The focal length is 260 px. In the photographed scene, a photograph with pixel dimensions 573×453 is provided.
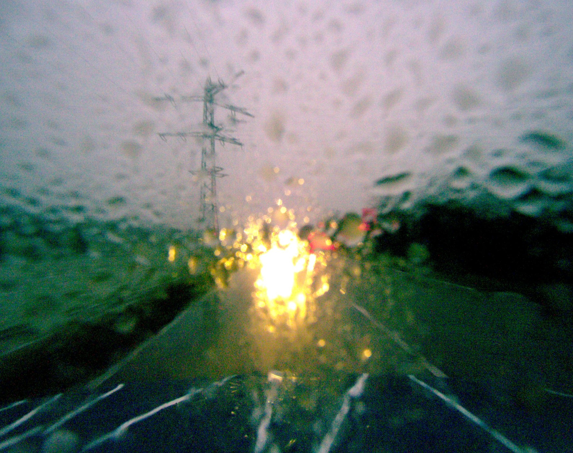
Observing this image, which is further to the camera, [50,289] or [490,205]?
[50,289]

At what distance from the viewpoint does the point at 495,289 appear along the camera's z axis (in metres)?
8.31

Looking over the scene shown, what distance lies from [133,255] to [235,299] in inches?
3175

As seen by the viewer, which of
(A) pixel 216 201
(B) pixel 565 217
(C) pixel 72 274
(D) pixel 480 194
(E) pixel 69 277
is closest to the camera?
(B) pixel 565 217

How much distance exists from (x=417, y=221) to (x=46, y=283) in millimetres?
35560

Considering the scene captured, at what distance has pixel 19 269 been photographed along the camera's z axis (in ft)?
128

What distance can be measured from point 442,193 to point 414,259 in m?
5.10

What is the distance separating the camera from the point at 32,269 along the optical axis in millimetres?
38875

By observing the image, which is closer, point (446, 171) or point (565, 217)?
point (565, 217)

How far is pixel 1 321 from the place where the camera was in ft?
43.8

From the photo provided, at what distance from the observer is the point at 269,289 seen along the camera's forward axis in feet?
28.4

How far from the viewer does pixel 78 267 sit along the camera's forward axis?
41715 millimetres

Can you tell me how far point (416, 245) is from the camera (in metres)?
18.9

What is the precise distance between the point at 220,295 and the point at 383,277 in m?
7.14

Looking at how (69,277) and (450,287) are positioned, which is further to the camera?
(69,277)

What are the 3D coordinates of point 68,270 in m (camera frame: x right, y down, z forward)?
(-32.64, 6.56, 37.51)

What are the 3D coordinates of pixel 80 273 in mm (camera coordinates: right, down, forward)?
(-27861, 6375, 33964)

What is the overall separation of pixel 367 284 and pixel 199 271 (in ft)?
90.4

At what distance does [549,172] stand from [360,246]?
19781mm

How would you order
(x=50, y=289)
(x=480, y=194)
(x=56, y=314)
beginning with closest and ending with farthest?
(x=56, y=314), (x=480, y=194), (x=50, y=289)

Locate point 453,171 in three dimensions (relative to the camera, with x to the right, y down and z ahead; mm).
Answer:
(10931, -3549, 17876)

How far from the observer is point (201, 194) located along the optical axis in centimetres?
4262

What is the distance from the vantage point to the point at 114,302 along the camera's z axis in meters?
16.7
